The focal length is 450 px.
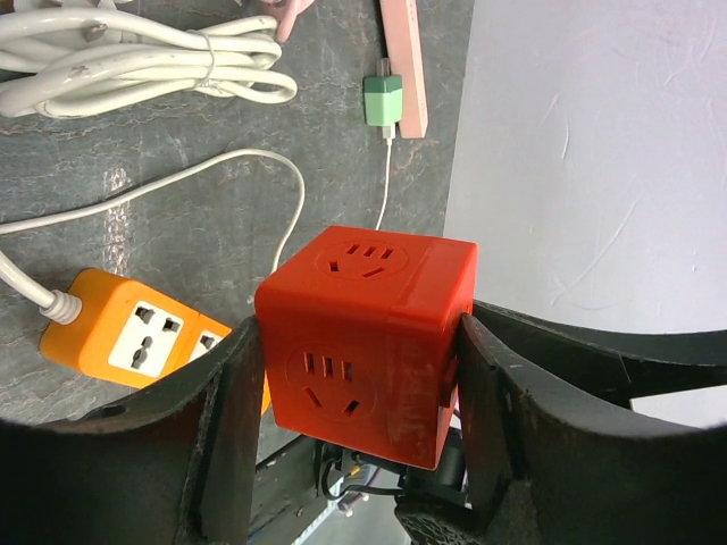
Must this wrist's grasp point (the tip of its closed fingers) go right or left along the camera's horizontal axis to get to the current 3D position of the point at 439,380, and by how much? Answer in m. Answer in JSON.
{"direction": "right", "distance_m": 0.021}

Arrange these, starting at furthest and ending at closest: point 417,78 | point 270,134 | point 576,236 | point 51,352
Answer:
1. point 576,236
2. point 417,78
3. point 270,134
4. point 51,352

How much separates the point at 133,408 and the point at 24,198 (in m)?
0.171

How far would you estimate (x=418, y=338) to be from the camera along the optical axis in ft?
0.384

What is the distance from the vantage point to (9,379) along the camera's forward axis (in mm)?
202

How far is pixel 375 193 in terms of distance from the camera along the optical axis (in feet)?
1.644

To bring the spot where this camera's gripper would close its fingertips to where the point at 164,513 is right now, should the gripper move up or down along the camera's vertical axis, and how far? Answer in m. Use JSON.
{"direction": "down", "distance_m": 0.020}

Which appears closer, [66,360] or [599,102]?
[66,360]

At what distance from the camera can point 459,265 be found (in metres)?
0.142

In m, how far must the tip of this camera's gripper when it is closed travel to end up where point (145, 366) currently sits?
0.144

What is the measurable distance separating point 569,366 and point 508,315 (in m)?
0.035

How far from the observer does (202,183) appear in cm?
28.2

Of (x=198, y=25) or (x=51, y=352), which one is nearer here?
(x=51, y=352)

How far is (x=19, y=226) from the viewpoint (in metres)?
0.193

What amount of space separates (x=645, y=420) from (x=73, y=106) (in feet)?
0.720

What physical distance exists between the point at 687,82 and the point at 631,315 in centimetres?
34.2

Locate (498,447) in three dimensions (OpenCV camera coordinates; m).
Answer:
(0.029, 0.040, 0.102)

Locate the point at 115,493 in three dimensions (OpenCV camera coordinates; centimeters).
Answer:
(-3.3, 2.9, 5.7)

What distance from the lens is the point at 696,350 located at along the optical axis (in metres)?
0.181

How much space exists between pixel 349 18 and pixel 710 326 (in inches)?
25.22

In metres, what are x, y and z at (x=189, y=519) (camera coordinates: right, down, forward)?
(-0.033, 0.044, 0.080)

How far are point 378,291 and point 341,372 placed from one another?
0.027 meters

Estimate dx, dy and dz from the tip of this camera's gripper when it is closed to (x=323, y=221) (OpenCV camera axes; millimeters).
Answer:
(-42, -67, 264)

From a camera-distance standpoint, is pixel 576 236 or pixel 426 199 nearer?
pixel 426 199

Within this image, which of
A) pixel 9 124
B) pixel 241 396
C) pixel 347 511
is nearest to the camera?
pixel 241 396

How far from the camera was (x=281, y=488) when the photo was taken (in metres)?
0.420

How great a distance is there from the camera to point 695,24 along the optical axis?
0.611 metres
